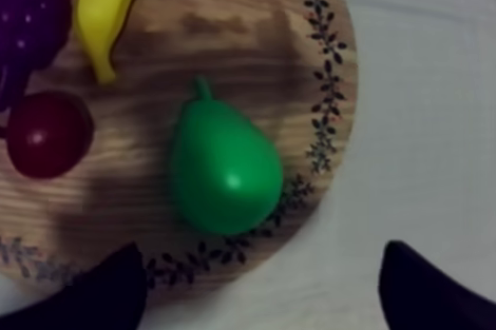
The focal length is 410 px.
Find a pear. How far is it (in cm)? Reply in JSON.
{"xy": [223, 171], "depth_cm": 19.8}
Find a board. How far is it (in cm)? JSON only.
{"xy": [330, 92], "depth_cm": 26.9}
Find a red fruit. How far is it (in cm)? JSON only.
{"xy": [45, 134], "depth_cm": 17.6}
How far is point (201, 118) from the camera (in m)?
0.21
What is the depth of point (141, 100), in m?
0.23
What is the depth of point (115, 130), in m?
0.23
